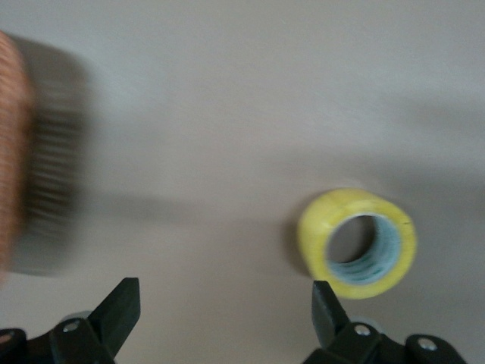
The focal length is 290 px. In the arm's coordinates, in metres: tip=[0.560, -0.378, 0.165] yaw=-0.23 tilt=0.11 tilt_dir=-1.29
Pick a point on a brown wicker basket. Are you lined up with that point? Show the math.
Brown wicker basket: at (16, 91)
Going straight down, the gripper lands at: (227, 214)
Gap right in the picture ≈ -0.165 m
Gap up in the picture ≈ 0.125 m
Picture right, in the arm's axes = (cos(yaw), sin(yaw)) = (cos(-0.23), sin(-0.23)) = (0.974, -0.228)
Picture up, in the arm's axes = (-sin(yaw), cos(yaw)) = (0.228, 0.974)
Move = gap right × picture right + gap up × picture up = -0.165 × (0.974, -0.228) + 0.125 × (0.228, 0.974) = (-0.132, 0.159) m
Target = tip + move = (0.560, -0.378) + (-0.132, 0.159) = (0.428, -0.219) m
Length of the move = √((-0.132)² + 0.159²) = 0.207 m
Lined up (within 0.02 m)? 0.207 ≥ 0.02, so no
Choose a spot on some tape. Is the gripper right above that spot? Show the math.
Tape: at (366, 277)
Going straight down, the gripper lands at: (227, 214)
Gap right in the picture ≈ 0.149 m
Gap up in the picture ≈ -0.068 m
Picture right, in the arm's axes = (cos(yaw), sin(yaw)) = (cos(-0.23), sin(-0.23)) = (0.974, -0.228)
Picture up, in the arm's axes = (-sin(yaw), cos(yaw)) = (0.228, 0.974)
Move = gap right × picture right + gap up × picture up = 0.149 × (0.974, -0.228) + (-0.068) × (0.228, 0.974) = (0.130, -0.100) m
Target = tip + move = (0.560, -0.378) + (0.130, -0.100) = (0.690, -0.478) m
Length of the move = √(0.130² + (-0.100)²) = 0.164 m
Lined up (within 0.02 m)? 0.164 ≥ 0.02, so no
